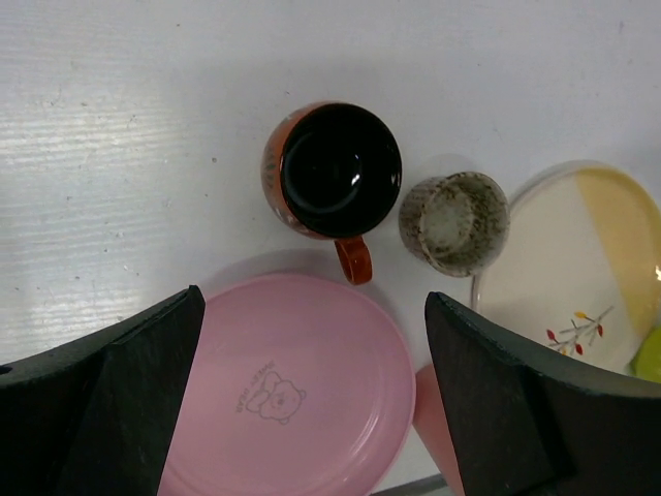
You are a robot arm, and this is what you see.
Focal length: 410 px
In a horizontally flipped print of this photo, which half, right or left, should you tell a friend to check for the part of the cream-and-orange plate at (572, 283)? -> Left.
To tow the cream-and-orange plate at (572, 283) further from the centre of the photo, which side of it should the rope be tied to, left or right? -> Right.
